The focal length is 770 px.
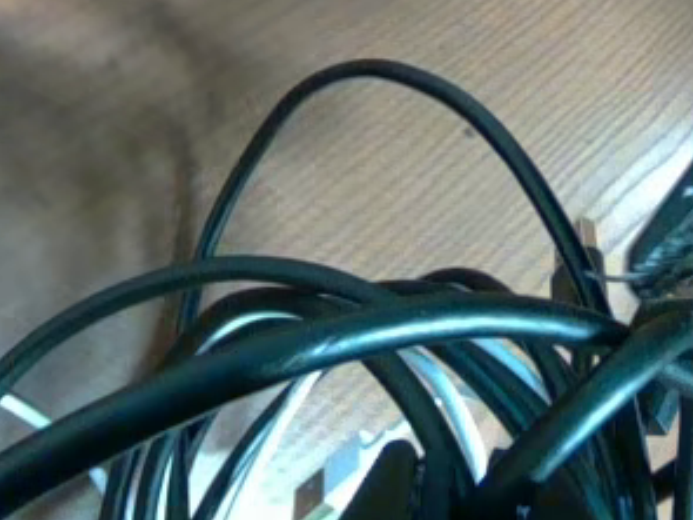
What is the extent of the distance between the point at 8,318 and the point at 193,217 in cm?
5.0

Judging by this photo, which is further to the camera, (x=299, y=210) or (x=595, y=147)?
(x=595, y=147)

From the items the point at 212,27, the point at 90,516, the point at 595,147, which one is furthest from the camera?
the point at 595,147

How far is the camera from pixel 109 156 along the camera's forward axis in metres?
0.202

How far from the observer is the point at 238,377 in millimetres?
73

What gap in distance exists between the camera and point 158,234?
0.684ft

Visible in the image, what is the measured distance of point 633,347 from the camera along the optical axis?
8.6 cm

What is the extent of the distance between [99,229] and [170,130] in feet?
0.104

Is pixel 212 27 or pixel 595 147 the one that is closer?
pixel 212 27

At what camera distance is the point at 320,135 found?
236 mm

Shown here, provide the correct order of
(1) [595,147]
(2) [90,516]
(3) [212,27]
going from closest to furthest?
(2) [90,516]
(3) [212,27]
(1) [595,147]

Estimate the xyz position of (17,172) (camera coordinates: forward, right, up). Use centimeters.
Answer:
(19.1, -7.5, 2.1)

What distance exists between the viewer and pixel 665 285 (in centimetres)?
12.5

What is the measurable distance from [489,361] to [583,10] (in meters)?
0.246

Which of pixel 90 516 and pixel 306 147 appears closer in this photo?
pixel 90 516

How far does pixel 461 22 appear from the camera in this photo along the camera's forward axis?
270mm

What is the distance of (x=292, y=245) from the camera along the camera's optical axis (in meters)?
0.229

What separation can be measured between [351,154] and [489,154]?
0.061 m

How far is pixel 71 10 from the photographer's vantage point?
7.79 inches

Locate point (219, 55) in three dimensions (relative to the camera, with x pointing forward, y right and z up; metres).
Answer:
(0.219, -0.035, 0.057)

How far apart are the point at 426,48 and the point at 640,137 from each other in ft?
0.416

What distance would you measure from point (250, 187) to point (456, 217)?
0.256ft

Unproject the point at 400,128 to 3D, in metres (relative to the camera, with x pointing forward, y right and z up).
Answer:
(0.253, 0.019, 0.044)
